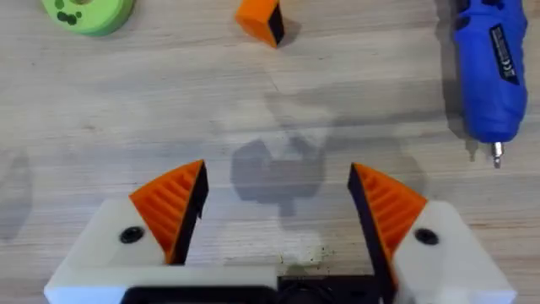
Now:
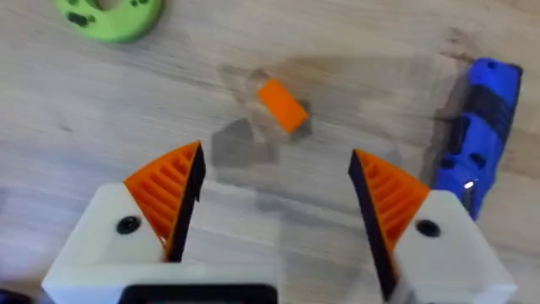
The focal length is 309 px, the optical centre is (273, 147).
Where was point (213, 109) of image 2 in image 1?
[208, 63]
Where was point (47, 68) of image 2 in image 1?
[58, 78]
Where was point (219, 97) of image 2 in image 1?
[211, 50]
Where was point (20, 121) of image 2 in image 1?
[49, 133]
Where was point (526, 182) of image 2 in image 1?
out of view
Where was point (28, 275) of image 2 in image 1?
hidden
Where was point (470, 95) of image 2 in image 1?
out of view
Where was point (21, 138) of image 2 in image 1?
[54, 149]
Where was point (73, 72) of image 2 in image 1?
[79, 73]
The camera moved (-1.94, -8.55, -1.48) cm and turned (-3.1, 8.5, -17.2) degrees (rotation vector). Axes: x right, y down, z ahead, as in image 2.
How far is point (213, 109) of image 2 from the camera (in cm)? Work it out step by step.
Same point in image 1: (208, 63)
Lens distortion: small
Corrected for the turn = (208, 63) rotated by (3.1, -8.5, 17.2) degrees = (190, 18)
Parallax in y = 18 - 109 = -91 px
Pixels from centre = 18 - 147 = -129 px
Depth = (focal length * move down - pixels from centre * move ahead) / parallax = (309 * (-8.55) - (-129) * (-1.48)) / (-91) = (-2641.95 - 190.92) / (-91) = -2832.87 / (-91) = 31.1 cm
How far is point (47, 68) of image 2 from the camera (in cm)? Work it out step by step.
Same point in image 1: (58, 78)
Lens distortion: small
Corrected for the turn = (58, 78) rotated by (3.1, -8.5, 17.2) degrees = (16, -26)
Parallax in y = -26 - 68 = -94 px
Pixels from centre = -26 - 147 = -173 px
Depth = (focal length * move down - pixels from centre * move ahead) / parallax = (309 * (-8.55) - (-173) * (-1.48)) / (-94) = (-2641.95 - 256.04) / (-94) = -2897.99 / (-94) = 30.8 cm
